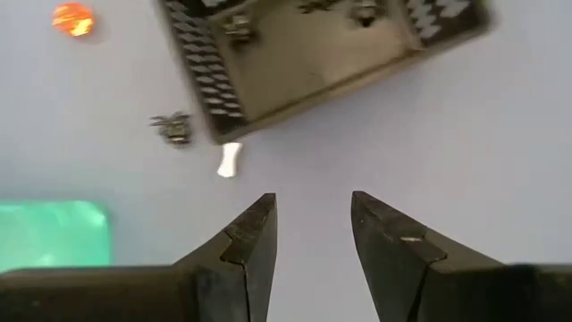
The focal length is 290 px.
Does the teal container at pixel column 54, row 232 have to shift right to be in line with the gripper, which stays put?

yes

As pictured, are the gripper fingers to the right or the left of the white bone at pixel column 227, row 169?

right

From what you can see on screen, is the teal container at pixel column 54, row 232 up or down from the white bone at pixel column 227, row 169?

down

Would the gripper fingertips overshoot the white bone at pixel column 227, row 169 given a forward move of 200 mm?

yes

